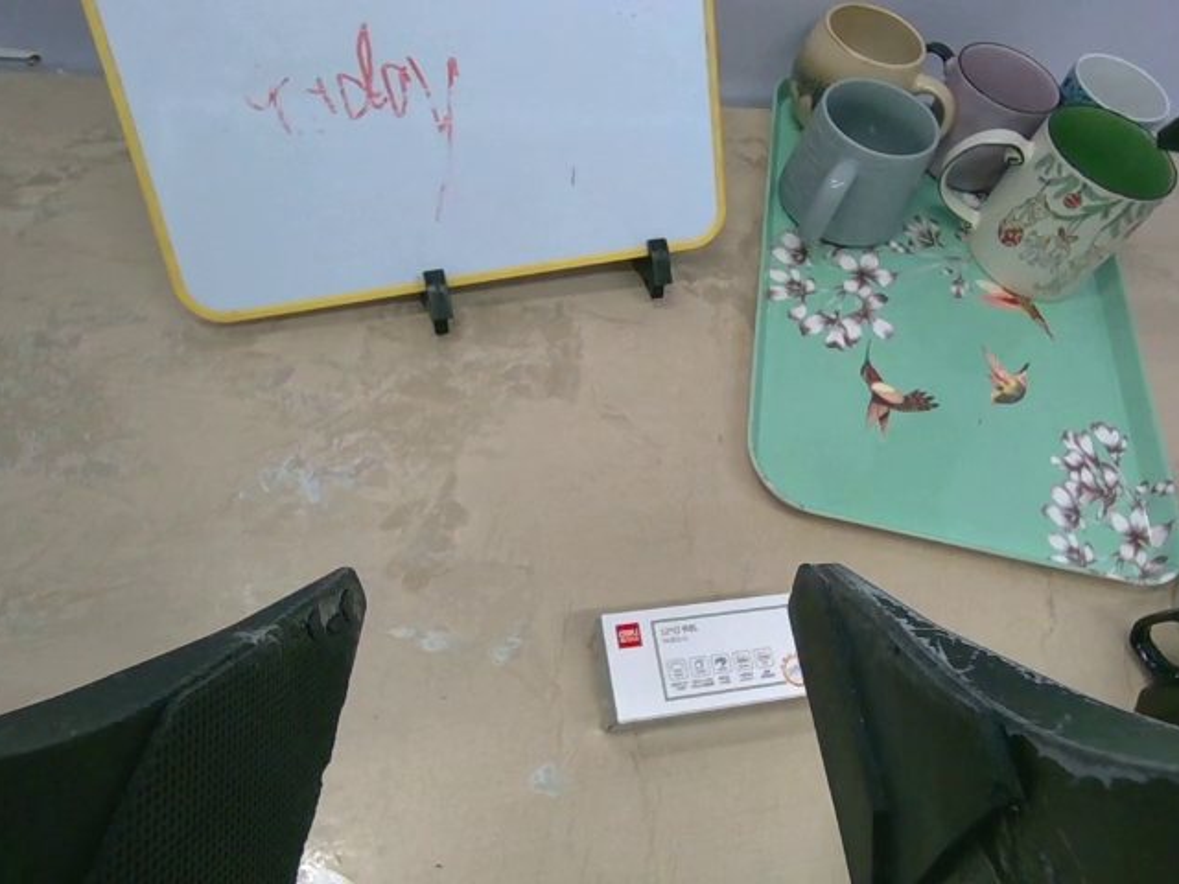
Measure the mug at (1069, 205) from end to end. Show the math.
Actual size ≈ 12.7 cm
Opposite edges: (993, 129), (1114, 250)
Apparent size = √((1114 − 993)² + (250 − 129)²) = 171 px
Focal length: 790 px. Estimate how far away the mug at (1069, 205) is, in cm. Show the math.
Distance from the camera = focal length × actual size / apparent size = 790 × 12.7 / 171 = 58.7 cm
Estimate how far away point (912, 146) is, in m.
0.598
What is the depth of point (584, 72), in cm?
48.5
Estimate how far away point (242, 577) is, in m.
0.415
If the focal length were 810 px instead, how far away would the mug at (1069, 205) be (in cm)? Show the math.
Distance from the camera = focal length × actual size / apparent size = 810 × 12.7 / 171 = 60.2 cm
